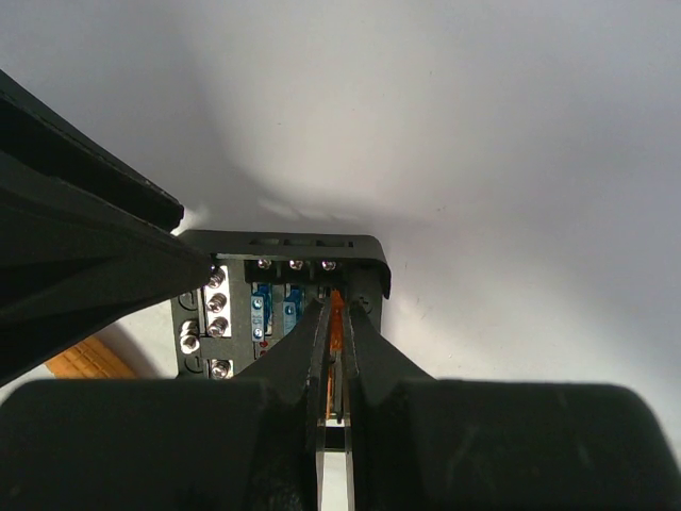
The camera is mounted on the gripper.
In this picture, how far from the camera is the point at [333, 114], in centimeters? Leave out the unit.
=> 16.3
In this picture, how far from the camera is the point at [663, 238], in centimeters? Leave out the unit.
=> 17.7
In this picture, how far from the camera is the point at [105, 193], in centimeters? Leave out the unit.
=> 13.7
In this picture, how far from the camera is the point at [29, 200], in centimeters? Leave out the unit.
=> 9.0
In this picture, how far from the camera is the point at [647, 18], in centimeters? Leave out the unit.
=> 15.0
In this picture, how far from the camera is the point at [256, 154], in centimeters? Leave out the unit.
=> 16.9
